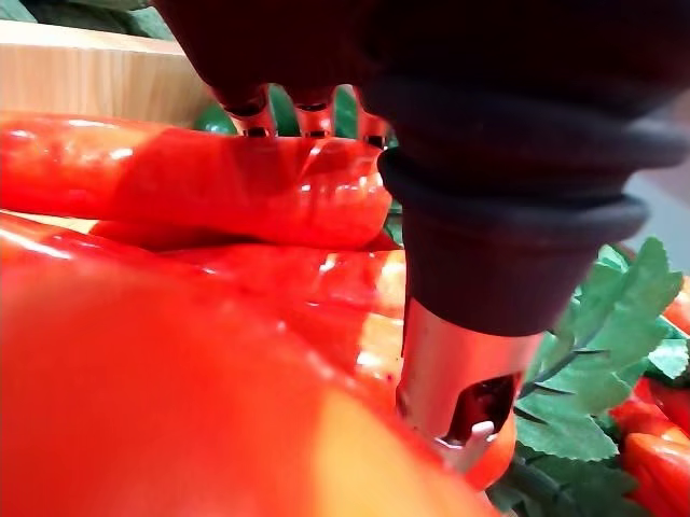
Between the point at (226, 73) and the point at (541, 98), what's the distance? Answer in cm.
Roughly 7.7cm.
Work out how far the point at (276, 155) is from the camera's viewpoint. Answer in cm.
That's 11.1cm.
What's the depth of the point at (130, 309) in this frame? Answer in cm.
That's 8.8cm.
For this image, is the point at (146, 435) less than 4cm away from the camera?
no
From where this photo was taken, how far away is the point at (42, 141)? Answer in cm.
It's 10.2cm away.
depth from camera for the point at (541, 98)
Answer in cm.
Maybe 4.6cm.
